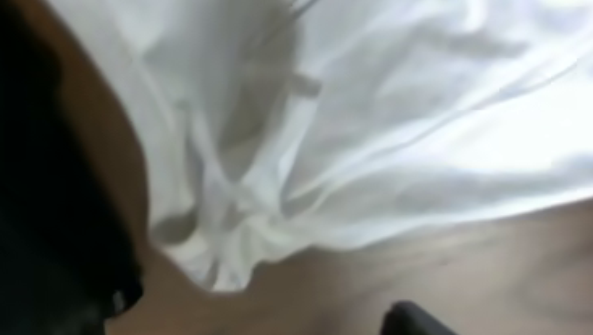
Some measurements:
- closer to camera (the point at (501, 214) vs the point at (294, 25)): The point at (294, 25).
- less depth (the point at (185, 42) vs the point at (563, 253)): The point at (185, 42).
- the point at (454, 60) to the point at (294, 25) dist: 68 mm.
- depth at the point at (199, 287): 285 mm.
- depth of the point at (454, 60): 224 mm.
